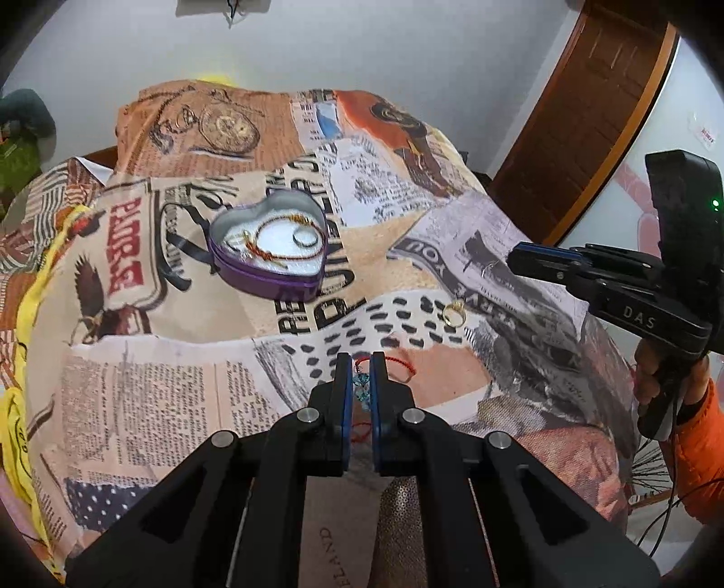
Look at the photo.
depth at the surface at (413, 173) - 46.2 cm.
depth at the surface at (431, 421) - 7.6 cm.
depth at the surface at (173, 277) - 19.2 cm.
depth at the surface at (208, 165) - 36.8 cm.
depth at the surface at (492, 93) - 139.8 cm.
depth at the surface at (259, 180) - 27.6 cm.
